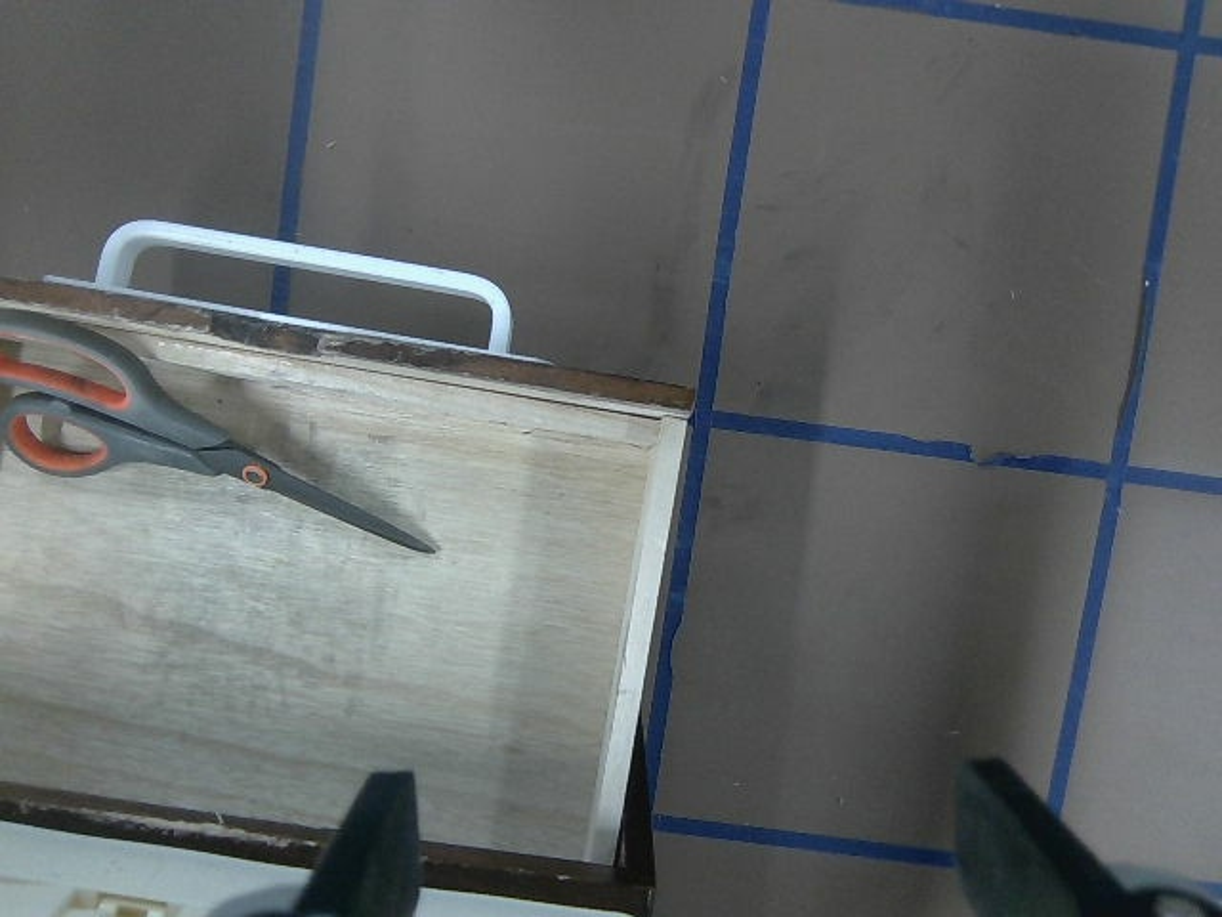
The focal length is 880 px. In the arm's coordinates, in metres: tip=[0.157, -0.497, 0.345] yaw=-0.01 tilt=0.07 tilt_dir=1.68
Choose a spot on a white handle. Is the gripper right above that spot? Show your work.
White handle: at (128, 239)
Where the gripper would land: (652, 597)
Gap right in the image ~ -0.208 m
Gap up in the image ~ 0.147 m
Image right, in the arm's axes = (cos(yaw), sin(yaw)) = (cos(-0.01), sin(-0.01)) = (1.000, -0.010)
Image up, in the arm's axes = (-sin(yaw), cos(yaw)) = (0.010, 1.000)
Move = gap right * image right + gap up * image up = -0.208 * (1.000, -0.010) + 0.147 * (0.010, 1.000) = (-0.207, 0.149) m
Target = tip + move = (0.157, -0.497) + (-0.207, 0.149) = (-0.050, -0.348) m
Length of the move = sqrt((-0.207)**2 + 0.149**2) = 0.255 m
Lined up (within 0.02 m)? 0.255 >= 0.02, so no
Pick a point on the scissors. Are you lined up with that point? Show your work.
Scissors: at (142, 428)
Where the gripper would land: (652, 597)
Gap right in the image ~ -0.205 m
Gap up in the image ~ 0.070 m
Image right, in the arm's axes = (cos(yaw), sin(yaw)) = (cos(-0.01), sin(-0.01)) = (1.000, -0.010)
Image up, in the arm's axes = (-sin(yaw), cos(yaw)) = (0.010, 1.000)
Move = gap right * image right + gap up * image up = -0.205 * (1.000, -0.010) + 0.070 * (0.010, 1.000) = (-0.204, 0.072) m
Target = tip + move = (0.157, -0.497) + (-0.204, 0.072) = (-0.047, -0.425) m
Length of the move = sqrt((-0.204)**2 + 0.072**2) = 0.216 m
Lined up (within 0.02 m)? 0.216 >= 0.02, so no
